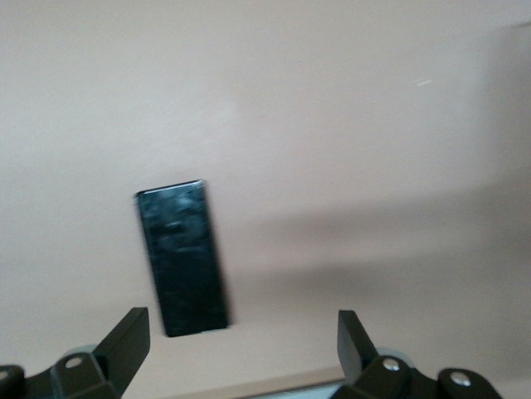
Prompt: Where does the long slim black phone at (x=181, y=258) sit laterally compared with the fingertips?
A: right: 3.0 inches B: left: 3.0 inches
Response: B

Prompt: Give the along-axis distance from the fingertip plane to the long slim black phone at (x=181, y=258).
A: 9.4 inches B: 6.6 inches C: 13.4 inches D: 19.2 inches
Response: B

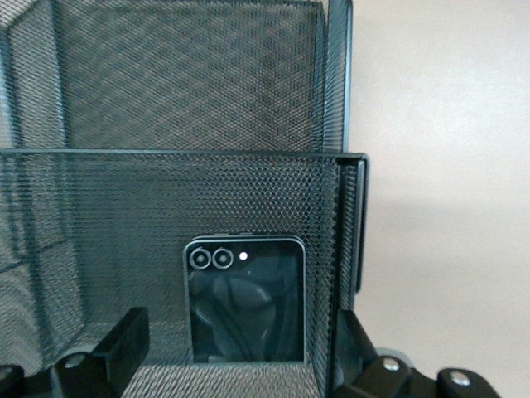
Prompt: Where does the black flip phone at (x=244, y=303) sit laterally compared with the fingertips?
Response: left: 0.3 inches

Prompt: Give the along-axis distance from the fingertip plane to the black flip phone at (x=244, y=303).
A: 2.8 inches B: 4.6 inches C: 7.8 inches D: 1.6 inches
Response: B

